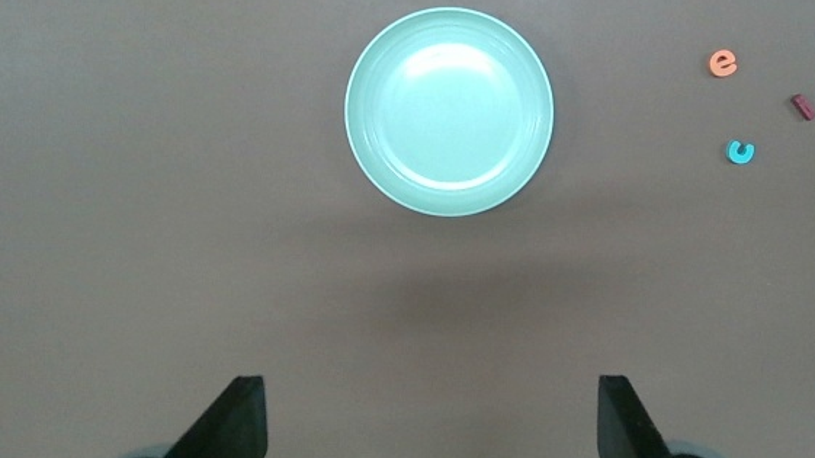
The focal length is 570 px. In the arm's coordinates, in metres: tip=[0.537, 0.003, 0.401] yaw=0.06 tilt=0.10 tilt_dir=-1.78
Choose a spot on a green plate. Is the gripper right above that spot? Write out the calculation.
Green plate: at (451, 92)
Going straight down, the gripper lands at: (470, 162)
Offset right in the picture ≈ -0.018 m
Offset up in the picture ≈ 0.068 m
Picture right, in the arm's axes = (cos(yaw), sin(yaw)) = (cos(0.06), sin(0.06)) = (0.998, 0.060)
Picture up, in the arm's axes = (-sin(yaw), cos(yaw)) = (-0.060, 0.998)
Move = offset right * picture right + offset up * picture up = -0.018 * (0.998, 0.060) + 0.068 * (-0.060, 0.998) = (-0.022, 0.067) m
Goal = tip + move = (0.537, 0.003) + (-0.022, 0.067) = (0.515, 0.070) m
Length of the move = sqrt((-0.022)^2 + 0.067^2) = 0.071 m
Lined up (within 0.02 m)? 0.071 >= 0.02, so no
